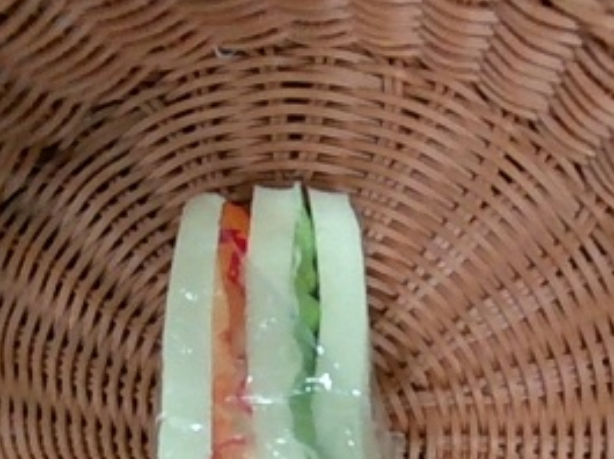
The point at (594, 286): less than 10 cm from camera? No.
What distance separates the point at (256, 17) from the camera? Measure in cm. 24.4 cm.
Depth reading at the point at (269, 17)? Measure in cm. 24.3 cm.
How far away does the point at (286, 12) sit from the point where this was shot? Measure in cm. 24.0 cm.
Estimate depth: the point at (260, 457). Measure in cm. 19.3 cm.
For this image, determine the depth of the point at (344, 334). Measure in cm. 21.5 cm.
